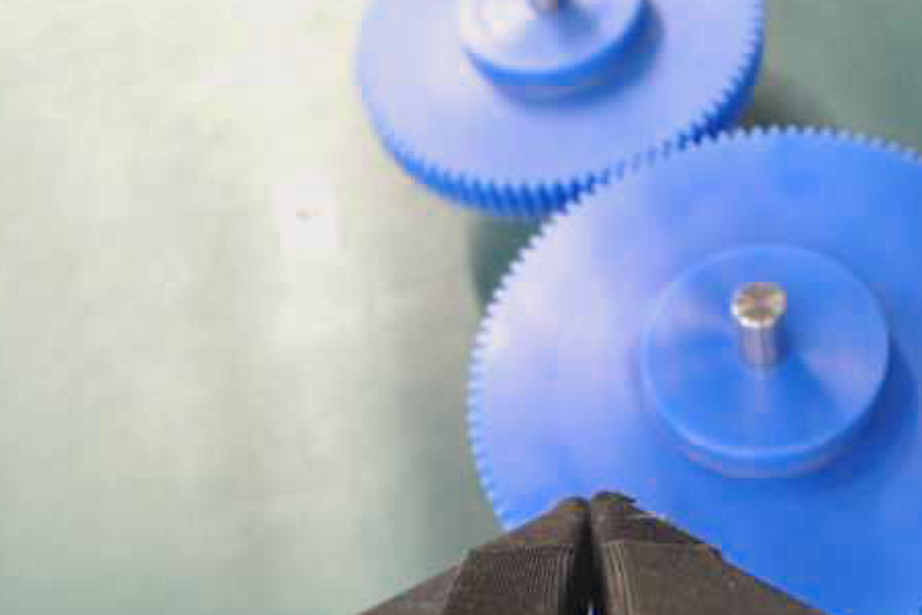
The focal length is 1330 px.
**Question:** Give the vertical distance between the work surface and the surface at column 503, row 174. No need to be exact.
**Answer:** Roughly 5 cm.

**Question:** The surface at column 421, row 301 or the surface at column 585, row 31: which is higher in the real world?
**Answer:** The surface at column 585, row 31.

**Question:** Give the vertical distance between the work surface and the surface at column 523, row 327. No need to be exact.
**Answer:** Roughly 5 cm.

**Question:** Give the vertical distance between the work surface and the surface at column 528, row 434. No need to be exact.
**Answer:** Roughly 5 cm.

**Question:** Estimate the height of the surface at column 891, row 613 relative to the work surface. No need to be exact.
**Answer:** Roughly 5 cm.

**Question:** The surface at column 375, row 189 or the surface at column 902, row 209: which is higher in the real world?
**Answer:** The surface at column 902, row 209.

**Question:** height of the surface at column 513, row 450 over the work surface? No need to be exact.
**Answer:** Roughly 5 cm.

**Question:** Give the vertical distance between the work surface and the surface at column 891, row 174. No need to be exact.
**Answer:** Roughly 5 cm.

